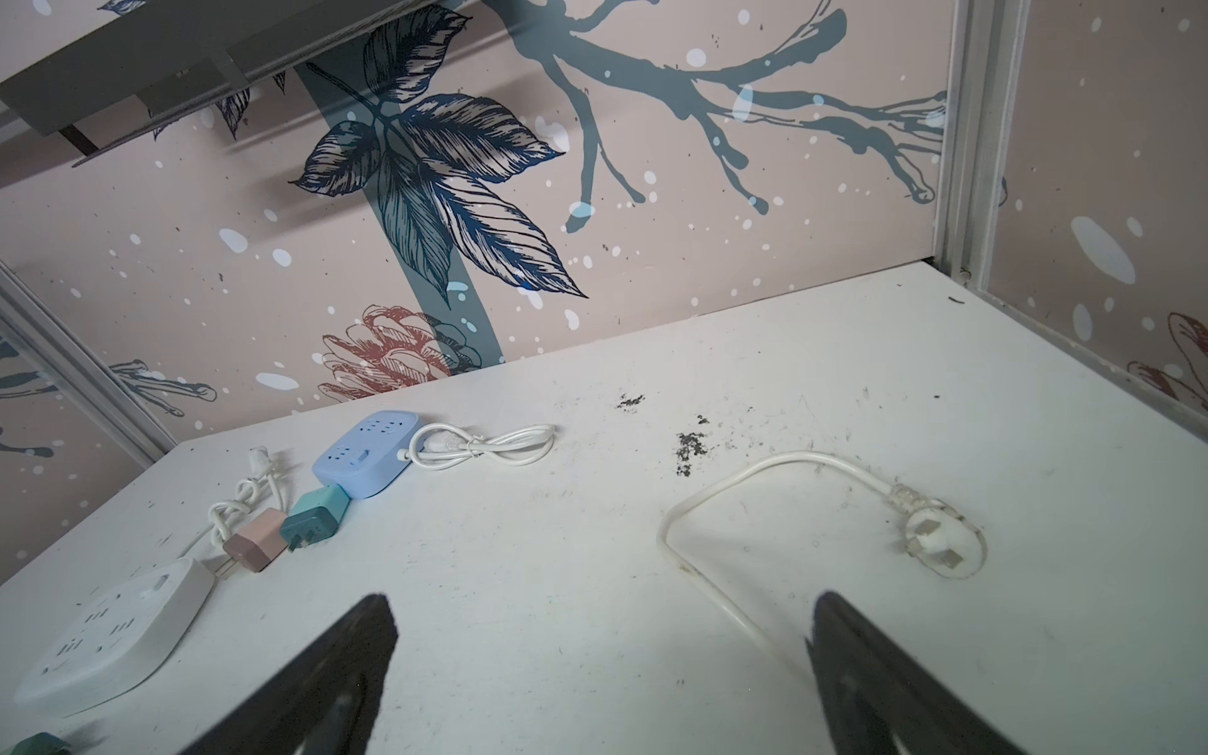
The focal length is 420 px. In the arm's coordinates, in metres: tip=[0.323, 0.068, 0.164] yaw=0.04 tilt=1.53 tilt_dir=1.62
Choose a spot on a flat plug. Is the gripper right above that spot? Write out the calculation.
Flat plug: at (942, 542)
Where the gripper would land: below the image
Offset right in the image: about 0.145 m
Offset up in the image: about 0.088 m
Image right, in the arm's axes = (cos(yaw), sin(yaw)) = (cos(0.04), sin(0.04)) = (0.999, 0.040)
Image up, in the arm's axes = (-sin(yaw), cos(yaw)) = (-0.040, 0.999)
Move = offset right * image right + offset up * image up = 0.145 * (0.999, 0.040) + 0.088 * (-0.040, 0.999) = (0.141, 0.094) m
New position = tip + move = (0.323, 0.068) + (0.141, 0.094) = (0.464, 0.162) m
Length of the move = sqrt(0.141^2 + 0.094^2) = 0.169 m
Lined up (within 0.02 m)? 0.169 >= 0.02, so no
